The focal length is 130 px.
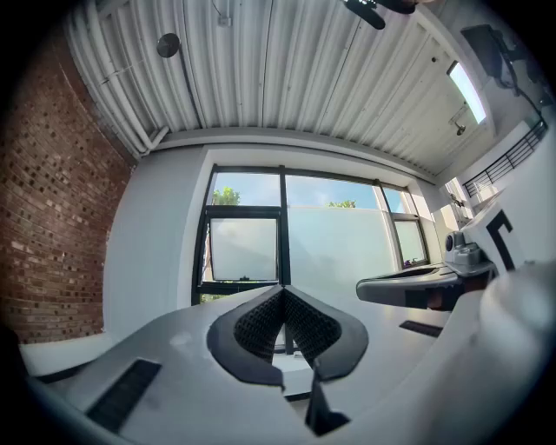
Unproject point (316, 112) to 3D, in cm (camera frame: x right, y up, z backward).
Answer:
(43.2, 131.0, -127.5)

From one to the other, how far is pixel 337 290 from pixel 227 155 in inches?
84.02

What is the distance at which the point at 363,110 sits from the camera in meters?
1.166

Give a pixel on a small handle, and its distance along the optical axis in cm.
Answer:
(242,278), 153.3 cm

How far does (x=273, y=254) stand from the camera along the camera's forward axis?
5.234 ft

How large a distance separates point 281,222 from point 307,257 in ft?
1.595

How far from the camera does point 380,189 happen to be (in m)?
1.915

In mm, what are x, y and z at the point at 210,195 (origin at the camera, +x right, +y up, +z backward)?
(-855, 316, -1480)

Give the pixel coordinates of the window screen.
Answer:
(244, 249)

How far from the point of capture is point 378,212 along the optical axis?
1.833 metres

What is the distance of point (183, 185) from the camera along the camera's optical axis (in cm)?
116.7

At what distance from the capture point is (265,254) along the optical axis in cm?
158.3

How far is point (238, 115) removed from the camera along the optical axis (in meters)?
1.255

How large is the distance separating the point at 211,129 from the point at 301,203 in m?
1.510

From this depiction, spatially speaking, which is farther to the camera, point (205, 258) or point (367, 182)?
point (367, 182)

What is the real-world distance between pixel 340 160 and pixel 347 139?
1.251 ft

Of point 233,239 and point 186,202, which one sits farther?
point 233,239

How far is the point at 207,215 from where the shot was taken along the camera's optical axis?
1367 mm

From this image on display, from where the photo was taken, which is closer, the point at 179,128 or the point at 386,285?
the point at 386,285
